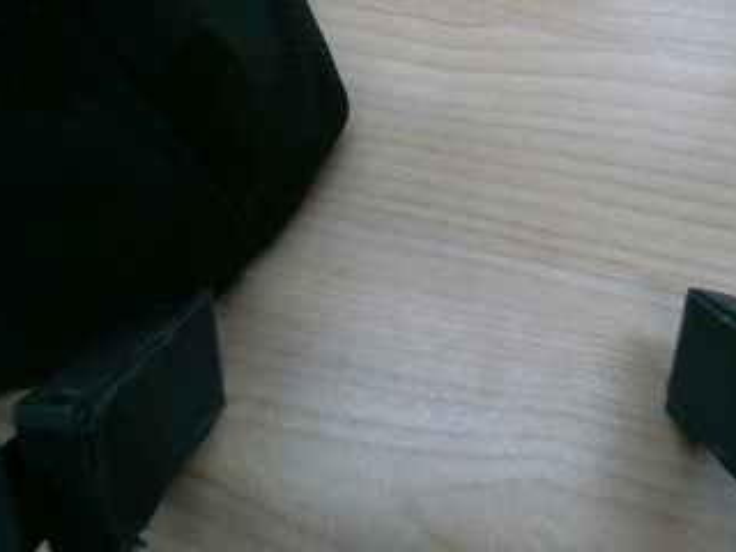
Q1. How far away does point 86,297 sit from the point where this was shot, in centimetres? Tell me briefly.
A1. 9 centimeters.

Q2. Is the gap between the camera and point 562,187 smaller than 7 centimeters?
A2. no

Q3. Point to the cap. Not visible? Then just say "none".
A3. 88,173

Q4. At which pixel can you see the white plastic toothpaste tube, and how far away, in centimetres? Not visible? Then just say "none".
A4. none

